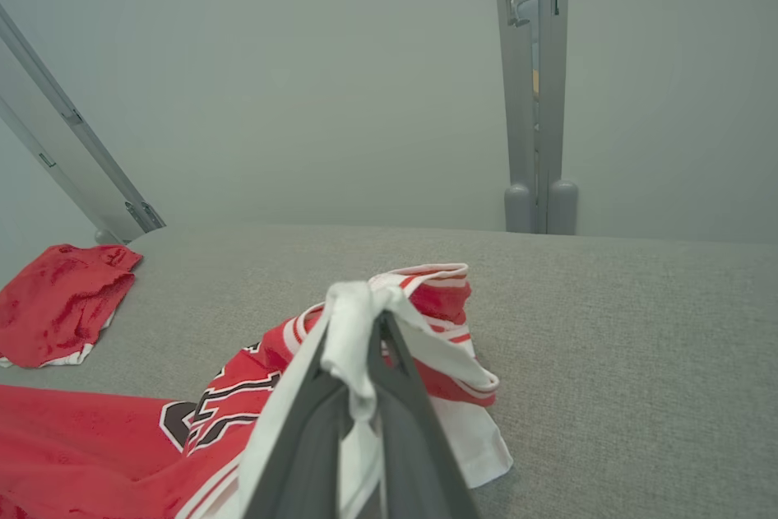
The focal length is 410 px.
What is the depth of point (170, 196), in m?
1.067
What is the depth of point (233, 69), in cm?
70.2
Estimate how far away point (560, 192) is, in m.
0.615
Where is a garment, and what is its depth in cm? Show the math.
Location: (59, 299)
Edges: (21, 365), (88, 248)
Size in pixels = sqrt((88 - 21)^2 + (365 - 248)^2) = 135 px
Physical size ≈ 16.5 cm
Depth = focal length * physical size / size in pixels = 410 * 16.5 / 135 = 50.1 cm
